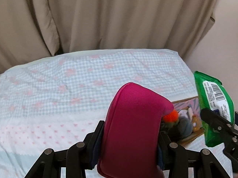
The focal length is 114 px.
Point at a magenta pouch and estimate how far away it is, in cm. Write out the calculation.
Pixel: (133, 133)
Edges: (104, 128), (158, 137)
Size in pixels = √((158 − 104)² + (137 − 128)²) = 55 px
Real size ≈ 4.9 cm
Distance = focal length × real size ÷ size in pixels = 114 × 4.9 ÷ 55 = 10.2 cm
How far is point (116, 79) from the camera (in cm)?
55.1
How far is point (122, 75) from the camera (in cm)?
56.4
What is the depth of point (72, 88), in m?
0.493
